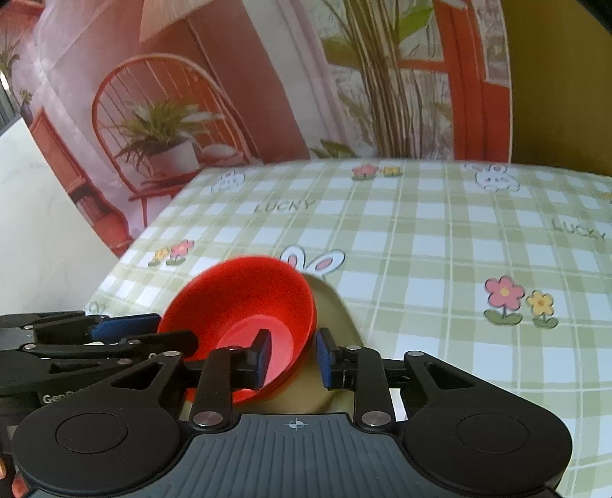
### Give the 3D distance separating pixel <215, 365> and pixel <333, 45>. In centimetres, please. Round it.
48 centimetres

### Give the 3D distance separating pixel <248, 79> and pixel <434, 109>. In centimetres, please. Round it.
33 centimetres

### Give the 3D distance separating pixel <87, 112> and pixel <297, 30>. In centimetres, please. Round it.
56 centimetres

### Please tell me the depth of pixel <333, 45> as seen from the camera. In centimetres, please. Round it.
36 centimetres

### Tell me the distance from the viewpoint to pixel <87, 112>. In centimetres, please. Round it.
50 centimetres

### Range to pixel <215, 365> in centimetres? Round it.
8 centimetres

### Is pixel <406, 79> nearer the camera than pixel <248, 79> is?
Yep

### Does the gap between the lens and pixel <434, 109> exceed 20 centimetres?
Yep

